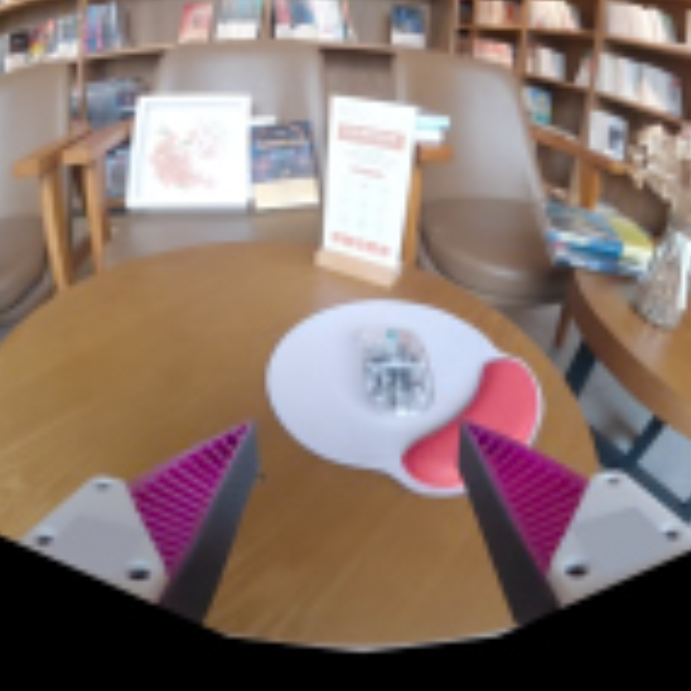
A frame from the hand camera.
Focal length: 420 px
Prompt: Between the spot at 591,504 and the spot at 678,60, what's the distance, in meters?
Response: 2.63 metres

Prompt: For this image, determine the depth of the spot at 591,504. Report lengths in meters.
Response: 0.09 metres

Prompt: Looking at this photo, what's the depth of the spot at 345,374, in meters?
Response: 0.39 metres

Prompt: distance from camera to the spot at 26,84, in meters?
Response: 0.74 metres

Prompt: Which of the spot at 620,132 and the spot at 678,60 is the camera farther from?
Response: the spot at 620,132

Prompt: is the spot at 113,36 further away than 0.8 metres from cam
Response: yes

Prompt: What depth would a depth sensor at the camera report for the spot at 645,113, in meters?
Response: 1.73 metres

Prompt: how far the spot at 345,374 from the spot at 645,113
Report lengths in meters.
Response: 2.57 metres

